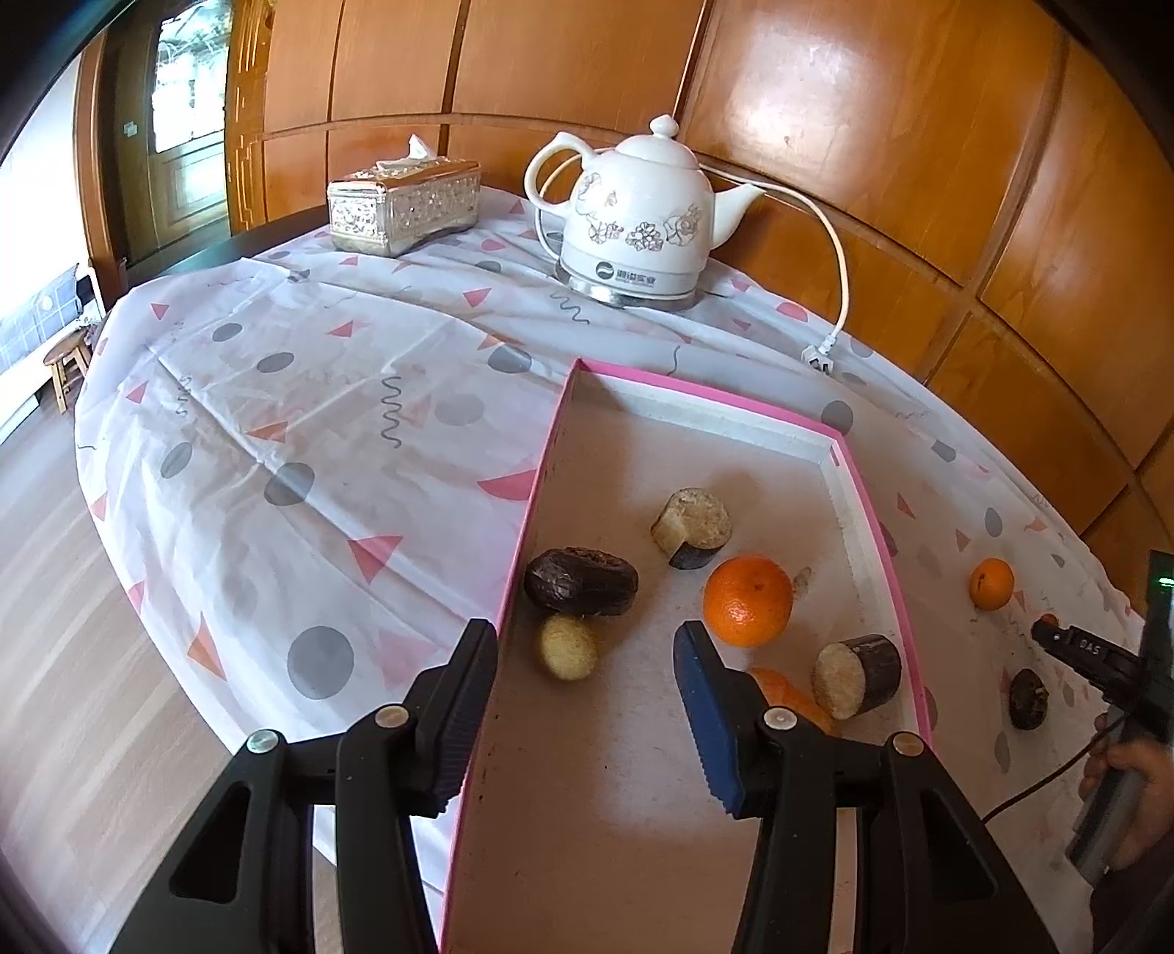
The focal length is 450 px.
the small yellow fruit @ (567, 646) distance to camera ... 6.0 in.
the small yellow fruit @ (567, 646) width across ... 0.8 in.
farther from lens, the white electric kettle or the dark wrinkled fruit @ (582, 580) ... The white electric kettle.
depth at the silver tissue box ... 14.8 in.
